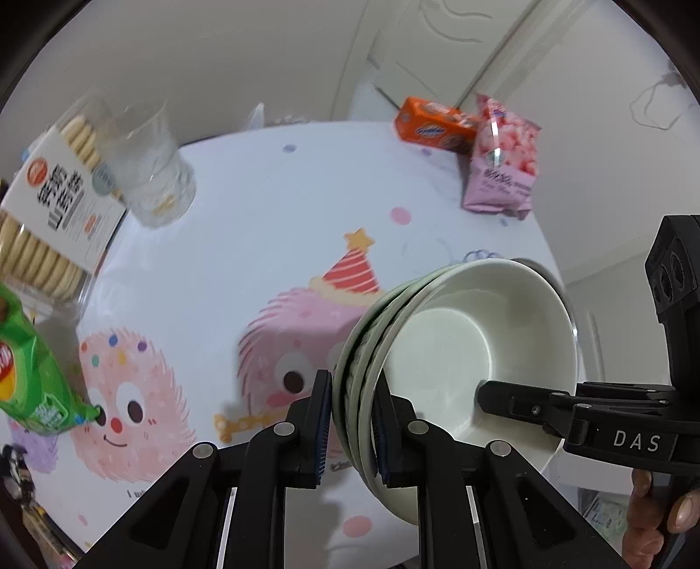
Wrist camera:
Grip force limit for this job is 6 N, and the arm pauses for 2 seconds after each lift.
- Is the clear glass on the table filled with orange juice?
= No, there is no orange juice in the glass.
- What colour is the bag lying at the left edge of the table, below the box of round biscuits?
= Mostly bright green
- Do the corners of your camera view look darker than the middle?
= Yes, the corners are dark
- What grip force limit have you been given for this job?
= 6 N
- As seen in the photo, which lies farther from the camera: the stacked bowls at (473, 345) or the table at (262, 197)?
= table
